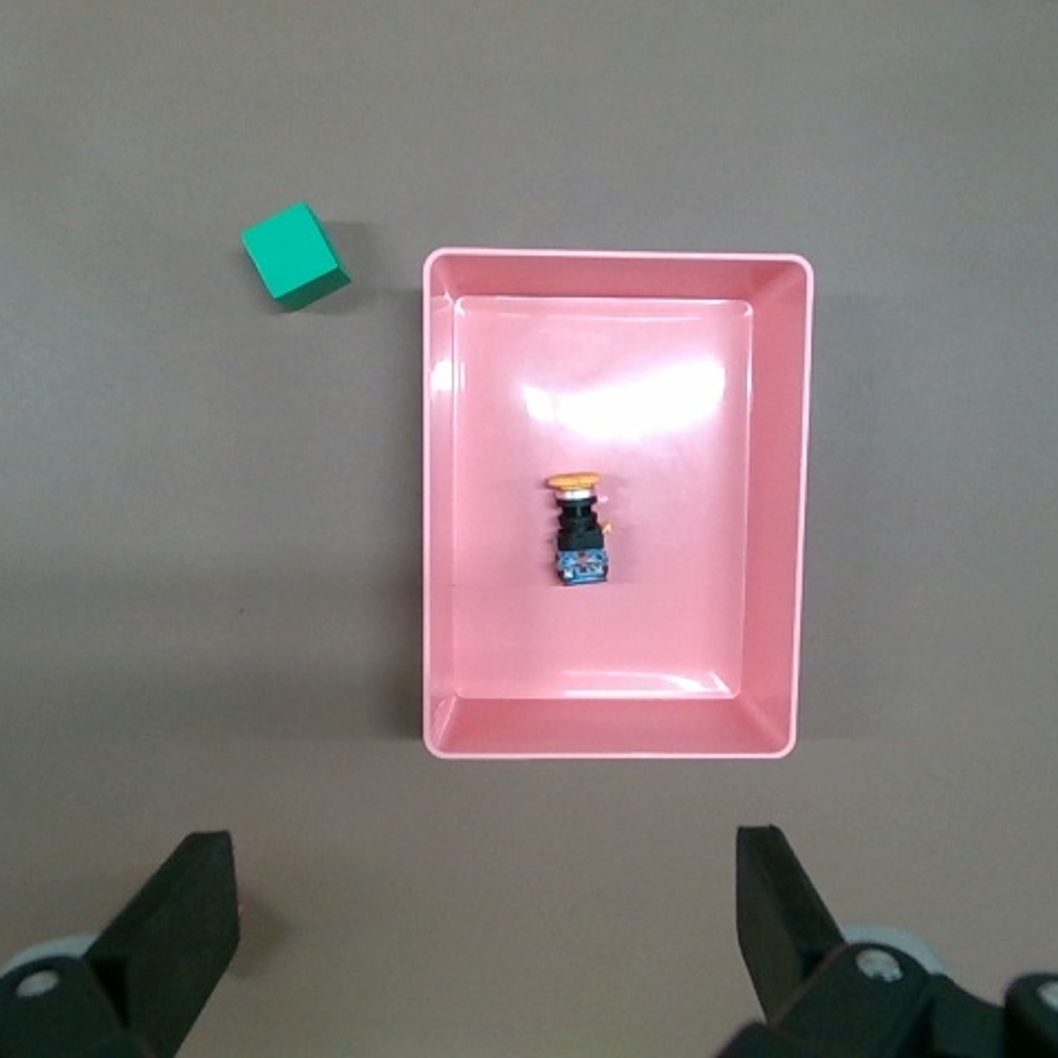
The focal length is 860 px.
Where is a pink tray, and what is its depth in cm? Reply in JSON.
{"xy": [649, 369], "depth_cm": 62.3}
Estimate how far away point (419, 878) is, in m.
0.657
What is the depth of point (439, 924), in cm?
66.1
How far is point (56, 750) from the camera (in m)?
0.641
